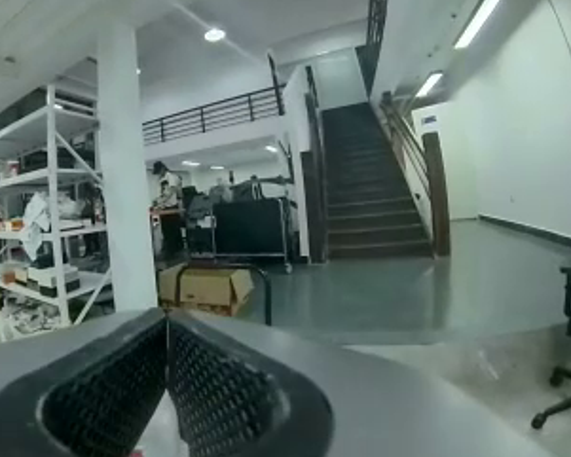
How far apart are the point at [323, 230] and the point at [266, 67] in real space, point to point? A straight line from the point at [323, 230] to the point at [266, 67] would be 597 cm long.
Can you tell how far the point at [374, 349] is from the camera? The distance between the lens and the point at [374, 349] is 167 cm.
The point at [276, 300] vs the point at [92, 220]: is the first one farther from the camera? True or false? True
Figure out whether the point at [239, 29] or the point at [167, 0] is nearer the camera. Between the point at [167, 0] and the point at [239, 29], the one that comes first in depth is the point at [167, 0].
please estimate depth for the point at [323, 230] The scene depth at the point at [323, 230] is 362 cm.
